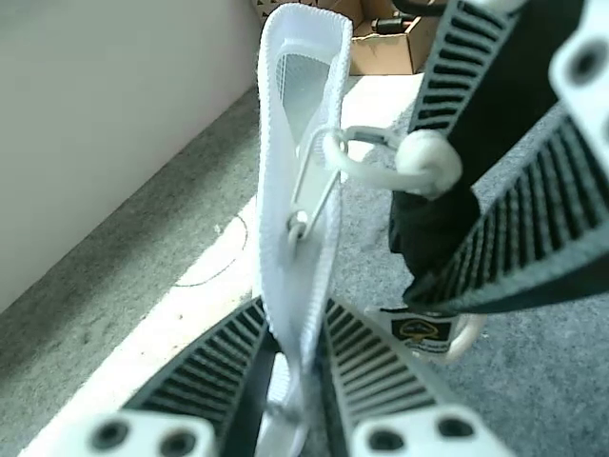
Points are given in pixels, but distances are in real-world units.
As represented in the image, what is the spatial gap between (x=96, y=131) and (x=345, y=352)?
46.1 cm

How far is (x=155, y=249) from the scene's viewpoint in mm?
421

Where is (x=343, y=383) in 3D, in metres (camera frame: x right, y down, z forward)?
(0.008, 0.032, 0.089)

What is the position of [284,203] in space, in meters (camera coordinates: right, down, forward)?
(-0.006, -0.007, 0.116)

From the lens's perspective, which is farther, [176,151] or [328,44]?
[176,151]

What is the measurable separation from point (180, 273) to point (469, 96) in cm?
33.7

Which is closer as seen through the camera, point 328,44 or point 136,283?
point 328,44

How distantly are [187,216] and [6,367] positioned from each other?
0.673ft

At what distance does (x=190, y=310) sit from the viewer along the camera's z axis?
34.8cm

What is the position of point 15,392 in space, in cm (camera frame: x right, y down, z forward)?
(-23.8, 13.4, 35.0)

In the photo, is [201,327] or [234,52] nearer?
[201,327]

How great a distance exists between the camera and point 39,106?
42.3 cm

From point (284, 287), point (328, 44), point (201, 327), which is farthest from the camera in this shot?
point (201, 327)

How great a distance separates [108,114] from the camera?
0.47 metres

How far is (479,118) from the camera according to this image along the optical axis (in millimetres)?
90

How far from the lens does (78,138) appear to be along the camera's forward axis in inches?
18.00

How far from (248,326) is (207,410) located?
2.9 cm

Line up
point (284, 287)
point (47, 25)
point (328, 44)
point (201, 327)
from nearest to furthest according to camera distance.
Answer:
1. point (284, 287)
2. point (328, 44)
3. point (201, 327)
4. point (47, 25)

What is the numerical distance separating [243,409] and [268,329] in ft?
0.08

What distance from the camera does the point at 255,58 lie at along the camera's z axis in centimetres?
60.8

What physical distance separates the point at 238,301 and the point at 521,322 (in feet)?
0.65

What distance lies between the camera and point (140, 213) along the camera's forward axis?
0.48 m

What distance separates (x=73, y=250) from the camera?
0.47 metres
